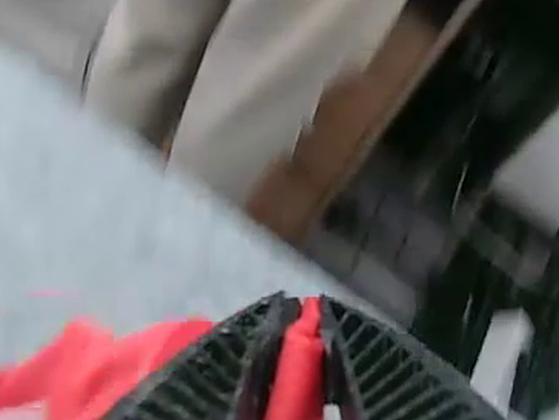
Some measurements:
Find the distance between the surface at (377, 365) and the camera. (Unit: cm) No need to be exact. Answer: 11
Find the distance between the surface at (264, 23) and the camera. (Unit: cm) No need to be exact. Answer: 74
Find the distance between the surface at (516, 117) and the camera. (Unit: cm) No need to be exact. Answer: 123
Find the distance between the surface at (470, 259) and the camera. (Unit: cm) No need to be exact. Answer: 127
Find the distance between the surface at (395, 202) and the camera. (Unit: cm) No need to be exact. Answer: 135
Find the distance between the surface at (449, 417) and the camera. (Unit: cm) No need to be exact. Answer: 9
